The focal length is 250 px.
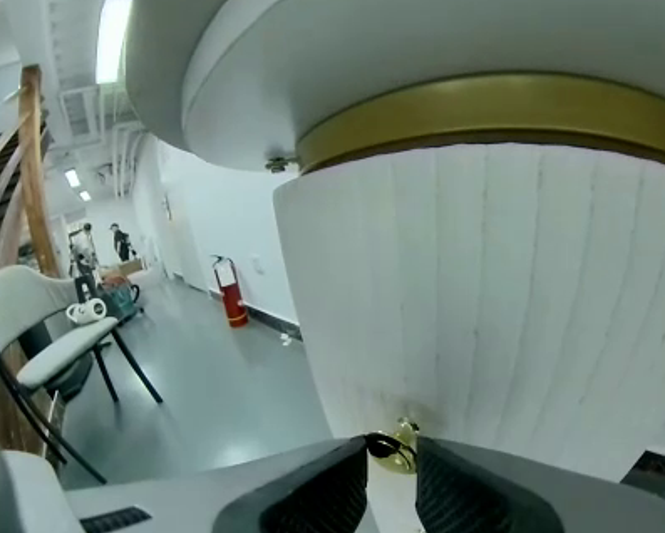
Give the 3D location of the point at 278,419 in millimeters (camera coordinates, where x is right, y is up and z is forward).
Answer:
(-220, -546, 833)

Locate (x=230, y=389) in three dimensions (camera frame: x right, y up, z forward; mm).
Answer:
(-482, -527, 1053)

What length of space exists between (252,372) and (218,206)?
1.13 meters

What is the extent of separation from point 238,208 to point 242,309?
0.65 metres

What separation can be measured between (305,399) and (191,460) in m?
0.47

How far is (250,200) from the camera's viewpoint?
1383mm

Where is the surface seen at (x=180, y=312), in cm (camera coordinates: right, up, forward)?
(-140.7, -36.4, 222.9)

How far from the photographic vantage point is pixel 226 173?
4.992 feet

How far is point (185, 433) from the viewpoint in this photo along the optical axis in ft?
2.67

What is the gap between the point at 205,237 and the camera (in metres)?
2.10

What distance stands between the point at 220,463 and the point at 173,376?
2.413 feet

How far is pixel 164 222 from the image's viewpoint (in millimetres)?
3240

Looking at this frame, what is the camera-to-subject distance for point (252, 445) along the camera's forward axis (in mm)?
730

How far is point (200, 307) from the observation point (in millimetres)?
2260

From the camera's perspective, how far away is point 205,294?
266.1 centimetres

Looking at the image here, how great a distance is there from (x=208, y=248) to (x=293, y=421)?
1.71 m

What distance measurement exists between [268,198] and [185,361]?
1.01 m

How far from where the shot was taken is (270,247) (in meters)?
1.35
